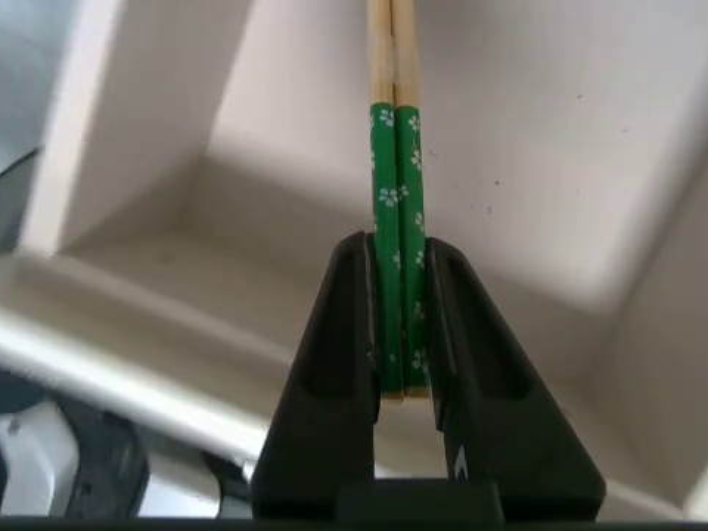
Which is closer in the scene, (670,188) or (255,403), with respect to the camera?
(255,403)

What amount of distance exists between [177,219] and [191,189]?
0.078ft

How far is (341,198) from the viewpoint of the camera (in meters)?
0.348

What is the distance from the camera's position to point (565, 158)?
332 millimetres

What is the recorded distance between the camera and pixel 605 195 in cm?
33.5

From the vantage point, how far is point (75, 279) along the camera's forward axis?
0.236 metres

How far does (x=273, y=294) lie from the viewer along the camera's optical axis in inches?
12.20

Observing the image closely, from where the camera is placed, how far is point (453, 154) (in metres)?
0.336

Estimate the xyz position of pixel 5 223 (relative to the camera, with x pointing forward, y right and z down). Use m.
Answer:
(0.534, -0.385, -0.047)

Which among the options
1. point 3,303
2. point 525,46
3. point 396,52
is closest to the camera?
point 396,52

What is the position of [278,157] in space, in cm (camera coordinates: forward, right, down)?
(34.7, -5.5, -7.8)

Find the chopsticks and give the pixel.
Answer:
(394, 133)

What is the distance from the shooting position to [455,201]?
342 millimetres

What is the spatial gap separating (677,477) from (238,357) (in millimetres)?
225

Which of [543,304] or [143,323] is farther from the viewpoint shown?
[543,304]

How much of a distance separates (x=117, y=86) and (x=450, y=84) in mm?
207

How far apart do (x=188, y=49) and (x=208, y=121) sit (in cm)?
6.6

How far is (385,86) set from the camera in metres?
0.123
